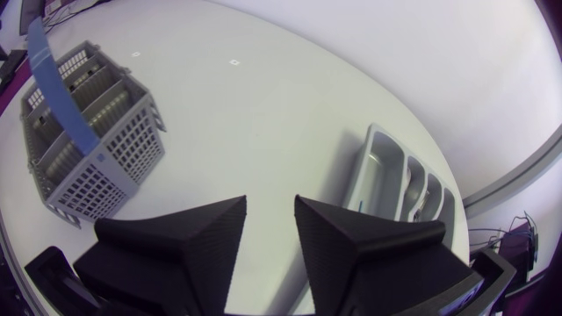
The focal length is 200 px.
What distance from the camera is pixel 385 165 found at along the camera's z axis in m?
0.33

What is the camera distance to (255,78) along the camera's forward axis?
37.4 cm

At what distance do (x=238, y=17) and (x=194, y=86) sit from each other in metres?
0.35

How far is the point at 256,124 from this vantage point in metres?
0.32

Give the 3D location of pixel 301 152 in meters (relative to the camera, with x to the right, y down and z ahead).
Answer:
(0.045, 0.007, 0.311)

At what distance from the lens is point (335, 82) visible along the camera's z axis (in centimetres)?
44.1

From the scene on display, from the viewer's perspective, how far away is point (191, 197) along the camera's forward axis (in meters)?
0.23

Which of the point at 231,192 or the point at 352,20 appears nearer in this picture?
the point at 231,192

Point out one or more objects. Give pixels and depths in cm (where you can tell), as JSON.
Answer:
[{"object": "basket", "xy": [89, 149]}, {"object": "organizer", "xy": [399, 188], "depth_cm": 25.9}]

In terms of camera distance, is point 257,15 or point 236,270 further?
point 257,15

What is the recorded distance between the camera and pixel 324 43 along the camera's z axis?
53.0 cm

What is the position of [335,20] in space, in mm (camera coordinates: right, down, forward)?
(177, -359, 460)

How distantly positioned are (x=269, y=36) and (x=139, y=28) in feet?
1.23

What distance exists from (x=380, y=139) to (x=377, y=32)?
336 mm

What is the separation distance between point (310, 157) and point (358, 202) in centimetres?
10.7

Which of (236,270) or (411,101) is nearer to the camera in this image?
(236,270)

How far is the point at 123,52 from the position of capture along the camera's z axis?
330mm

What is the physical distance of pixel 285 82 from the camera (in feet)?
1.28
